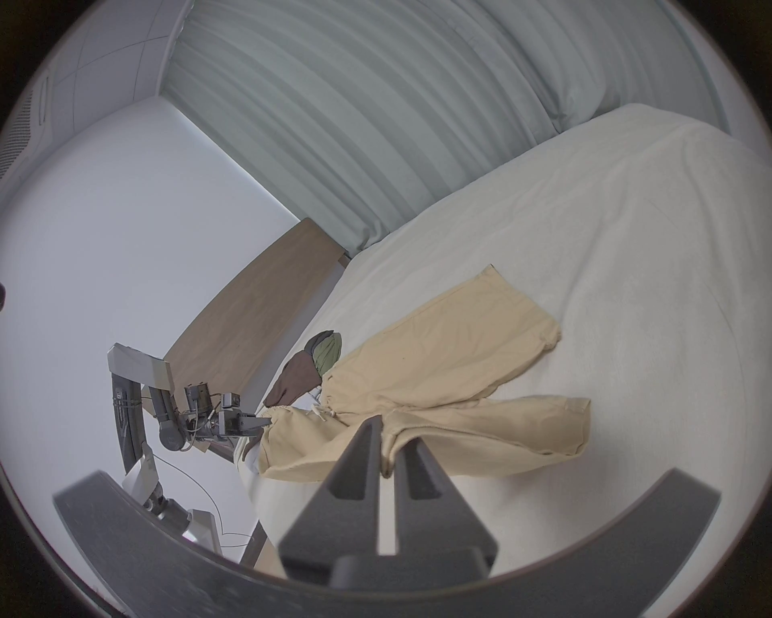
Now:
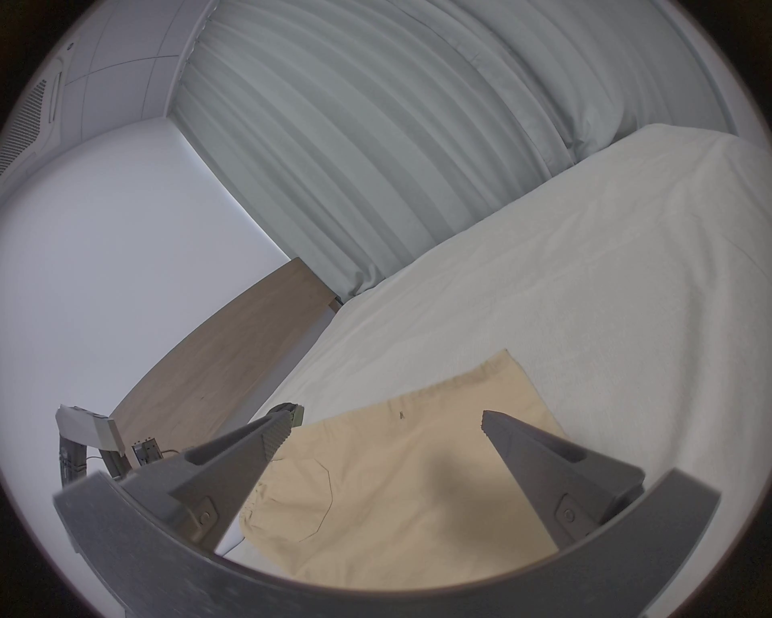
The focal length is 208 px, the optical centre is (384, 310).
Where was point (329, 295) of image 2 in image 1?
[339, 251]
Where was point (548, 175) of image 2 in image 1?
[533, 142]
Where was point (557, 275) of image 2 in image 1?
[522, 220]
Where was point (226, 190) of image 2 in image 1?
[231, 159]
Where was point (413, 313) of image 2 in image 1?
[422, 253]
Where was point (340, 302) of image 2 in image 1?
[349, 256]
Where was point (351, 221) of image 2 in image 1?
[358, 182]
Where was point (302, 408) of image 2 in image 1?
[338, 334]
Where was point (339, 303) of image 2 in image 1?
[348, 258]
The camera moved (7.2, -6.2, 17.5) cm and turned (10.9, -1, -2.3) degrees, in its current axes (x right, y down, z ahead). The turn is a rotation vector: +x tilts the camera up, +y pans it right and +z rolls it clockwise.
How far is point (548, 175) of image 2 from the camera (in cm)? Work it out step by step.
Match in image 1: (533, 142)
Lens distortion: too large to triangulate
Estimated depth ≈ 60.5 cm
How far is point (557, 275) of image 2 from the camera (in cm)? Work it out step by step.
Match in image 1: (522, 220)
Lens distortion: too large to triangulate
Estimated depth ≈ 25.8 cm
